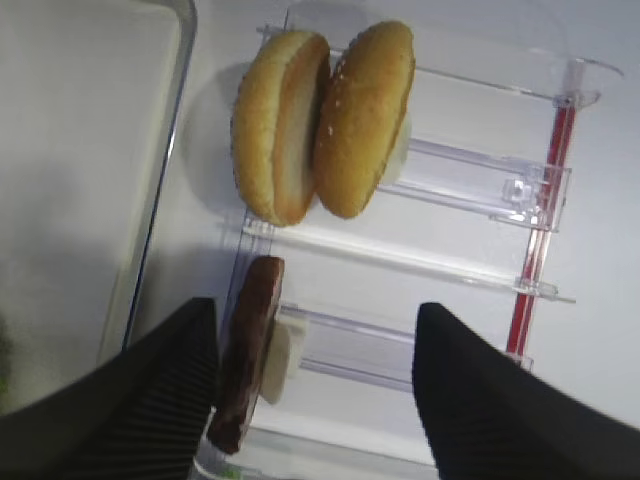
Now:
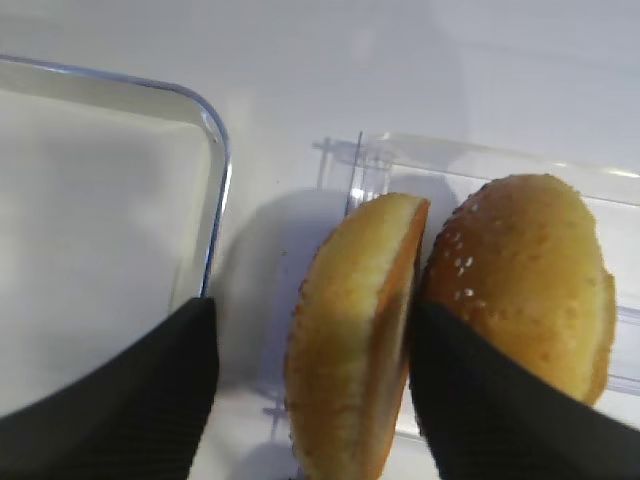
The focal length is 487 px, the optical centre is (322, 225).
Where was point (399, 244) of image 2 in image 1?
[303, 45]
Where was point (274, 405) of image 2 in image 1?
[223, 220]
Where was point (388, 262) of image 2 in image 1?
[295, 51]
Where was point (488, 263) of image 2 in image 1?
[355, 58]
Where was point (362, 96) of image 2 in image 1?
out of view
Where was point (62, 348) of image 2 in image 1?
[61, 172]
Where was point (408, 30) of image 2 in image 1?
out of view
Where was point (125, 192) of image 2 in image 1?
[114, 57]
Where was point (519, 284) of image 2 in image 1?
[368, 62]
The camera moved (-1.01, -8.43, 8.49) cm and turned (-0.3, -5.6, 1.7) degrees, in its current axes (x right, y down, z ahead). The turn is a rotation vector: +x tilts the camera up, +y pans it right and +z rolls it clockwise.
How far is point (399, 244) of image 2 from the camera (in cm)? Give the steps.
Same point in image 1: (303, 45)
Lens distortion: small
With the camera's turn undone = (303, 45) rotated by (0.3, 5.6, -1.7) degrees = (345, 42)
Disparity in y = 42 - 244 = -202 px
Pixels from centre = 42 - 225 = -183 px
Depth = (focal length * move down - pixels from centre * move ahead) / disparity = (487 * (-8.43) - (-183) * 8.49) / (-202) = (-4105.41 - (-1553.67)) / (-202) = -2551.74 / (-202) = 12.6 cm
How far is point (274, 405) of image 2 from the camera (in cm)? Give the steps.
Same point in image 1: (223, 220)
Lens distortion: small
With the camera's turn undone = (223, 220) rotated by (0.3, 5.6, -1.7) degrees = (272, 220)
Disparity in y = 220 - 405 = -185 px
Pixels from centre = 220 - 225 = -5 px
Depth = (focal length * move down - pixels from centre * move ahead) / disparity = (487 * (-8.43) - (-5) * 8.49) / (-185) = (-4105.41 - (-42.45)) / (-185) = -4062.96 / (-185) = 22.0 cm
